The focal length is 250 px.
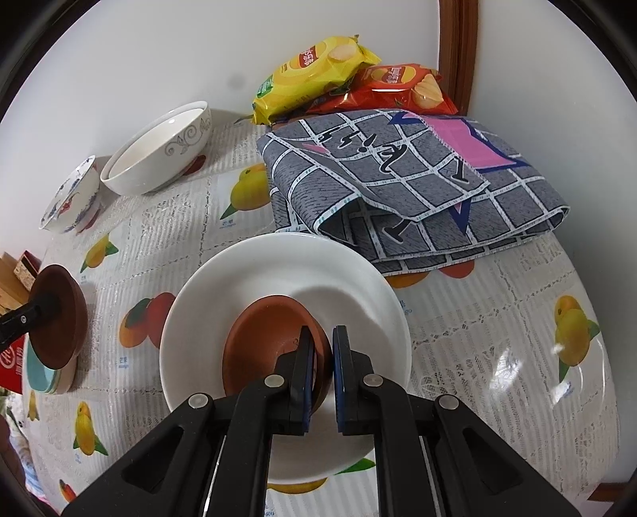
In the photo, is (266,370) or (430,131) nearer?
(266,370)

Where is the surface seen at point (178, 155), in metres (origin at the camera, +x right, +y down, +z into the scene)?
(-0.177, -0.141, 0.237)

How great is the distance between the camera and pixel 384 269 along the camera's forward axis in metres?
0.16

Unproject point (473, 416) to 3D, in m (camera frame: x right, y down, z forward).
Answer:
(0.046, 0.045, 0.055)

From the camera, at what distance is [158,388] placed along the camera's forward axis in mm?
147

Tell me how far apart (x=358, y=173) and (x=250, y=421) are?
0.18 metres

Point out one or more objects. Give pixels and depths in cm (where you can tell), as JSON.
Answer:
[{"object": "folded grey checked cloth", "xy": [418, 179], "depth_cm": 18.4}, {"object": "small terracotta bowl", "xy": [262, 345], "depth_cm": 13.0}, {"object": "blue dish", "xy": [39, 377]}, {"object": "white bowl", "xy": [350, 279], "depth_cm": 12.1}, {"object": "dark brown bowl", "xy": [60, 339]}]

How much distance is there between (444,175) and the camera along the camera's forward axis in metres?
0.18

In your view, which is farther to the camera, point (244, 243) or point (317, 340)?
point (244, 243)

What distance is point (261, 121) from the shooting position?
0.937 ft

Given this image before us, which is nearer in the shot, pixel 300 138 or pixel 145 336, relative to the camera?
pixel 145 336

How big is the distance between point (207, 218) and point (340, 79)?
0.739 feet

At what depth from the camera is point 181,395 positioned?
0.10 metres

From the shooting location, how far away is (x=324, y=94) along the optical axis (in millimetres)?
257

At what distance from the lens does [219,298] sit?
12.9 centimetres

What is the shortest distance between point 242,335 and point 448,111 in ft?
1.02

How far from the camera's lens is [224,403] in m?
0.07

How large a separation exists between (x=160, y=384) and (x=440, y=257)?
239mm
